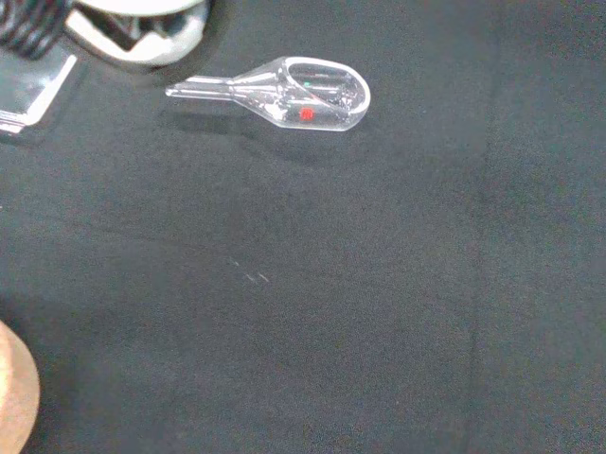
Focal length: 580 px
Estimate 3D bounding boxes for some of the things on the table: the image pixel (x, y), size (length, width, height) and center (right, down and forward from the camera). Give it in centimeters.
- clear glass funnel: [294, 92], [10.9, 3.2, 1.8], [-1.9, -7.3, 31.4] cm

